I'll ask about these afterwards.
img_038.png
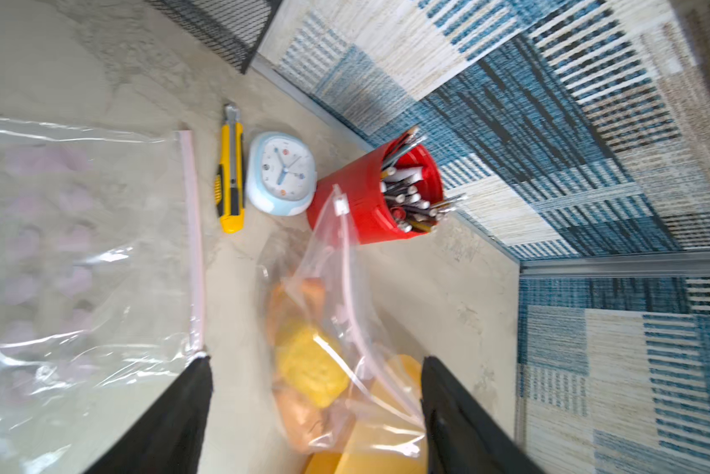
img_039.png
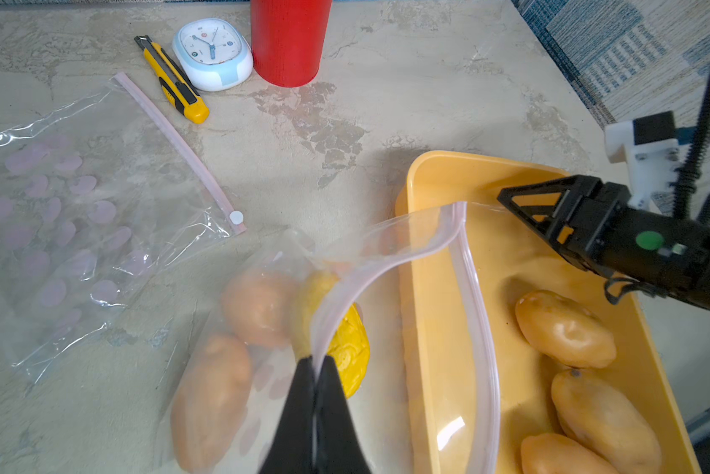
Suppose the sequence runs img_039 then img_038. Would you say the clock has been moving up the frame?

no

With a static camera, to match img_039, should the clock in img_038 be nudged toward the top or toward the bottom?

toward the top

